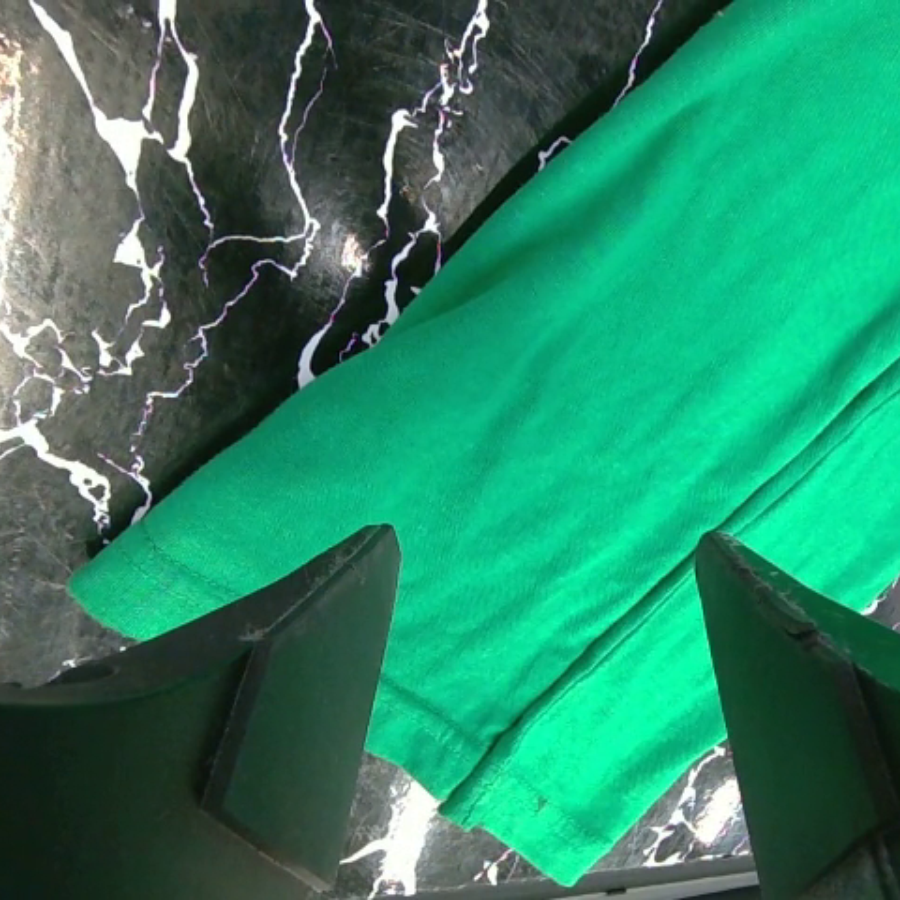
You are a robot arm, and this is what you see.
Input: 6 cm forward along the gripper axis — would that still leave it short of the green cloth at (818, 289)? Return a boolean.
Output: true
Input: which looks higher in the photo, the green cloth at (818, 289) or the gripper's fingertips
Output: the green cloth at (818, 289)
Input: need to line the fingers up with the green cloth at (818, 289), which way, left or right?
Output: right
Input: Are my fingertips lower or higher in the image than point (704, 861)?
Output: higher
